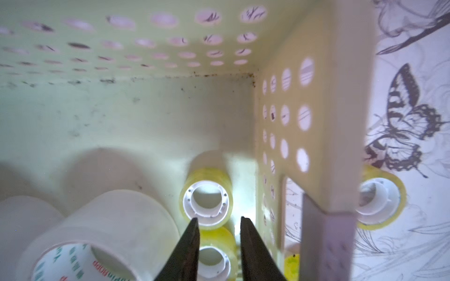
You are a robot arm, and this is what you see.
**Question:** Along the hand's own axes, what displacement gets it to the yellow tape roll near (210, 178)?
**Answer:** left: 0.9 centimeters; up: 0.8 centimeters; forward: 3.4 centimeters

